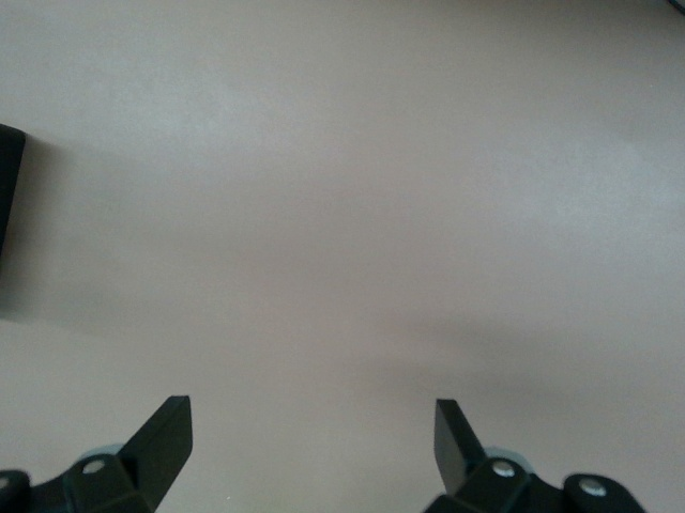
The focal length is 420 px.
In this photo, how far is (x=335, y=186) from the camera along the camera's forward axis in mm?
552

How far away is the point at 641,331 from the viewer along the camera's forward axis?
579 millimetres

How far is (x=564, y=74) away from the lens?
20.94 inches

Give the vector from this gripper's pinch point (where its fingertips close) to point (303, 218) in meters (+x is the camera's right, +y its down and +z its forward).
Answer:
(-0.045, -0.113, 0.394)

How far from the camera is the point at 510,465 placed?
103 mm

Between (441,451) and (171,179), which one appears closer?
(441,451)

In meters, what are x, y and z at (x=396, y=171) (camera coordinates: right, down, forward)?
(0.068, -0.115, 0.549)

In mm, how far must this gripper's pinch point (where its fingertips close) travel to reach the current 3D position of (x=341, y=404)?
455

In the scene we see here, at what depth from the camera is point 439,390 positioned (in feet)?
1.936

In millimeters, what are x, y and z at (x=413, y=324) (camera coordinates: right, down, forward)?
(95, 92, 577)

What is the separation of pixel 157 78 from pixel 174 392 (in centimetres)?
43.1

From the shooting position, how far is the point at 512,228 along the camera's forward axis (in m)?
0.559

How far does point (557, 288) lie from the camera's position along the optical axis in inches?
22.46

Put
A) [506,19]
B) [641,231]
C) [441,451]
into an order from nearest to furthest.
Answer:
[441,451], [506,19], [641,231]

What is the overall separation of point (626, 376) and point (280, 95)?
621mm

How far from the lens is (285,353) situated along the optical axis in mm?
583

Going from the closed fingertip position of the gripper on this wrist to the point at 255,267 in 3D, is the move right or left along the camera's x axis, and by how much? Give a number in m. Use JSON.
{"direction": "left", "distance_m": 0.112}

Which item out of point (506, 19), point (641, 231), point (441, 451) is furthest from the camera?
point (641, 231)

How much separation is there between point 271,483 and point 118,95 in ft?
1.913

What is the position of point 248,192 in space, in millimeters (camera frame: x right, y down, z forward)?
(-129, -87, 553)

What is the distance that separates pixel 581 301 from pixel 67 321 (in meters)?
0.720

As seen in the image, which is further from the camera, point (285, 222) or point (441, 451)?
point (285, 222)

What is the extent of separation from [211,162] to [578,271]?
52.0 centimetres

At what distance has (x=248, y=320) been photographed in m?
0.576

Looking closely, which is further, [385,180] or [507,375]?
[507,375]

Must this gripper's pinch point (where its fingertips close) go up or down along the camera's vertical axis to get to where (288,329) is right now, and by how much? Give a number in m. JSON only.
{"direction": "down", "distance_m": 0.040}

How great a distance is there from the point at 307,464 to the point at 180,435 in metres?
0.523
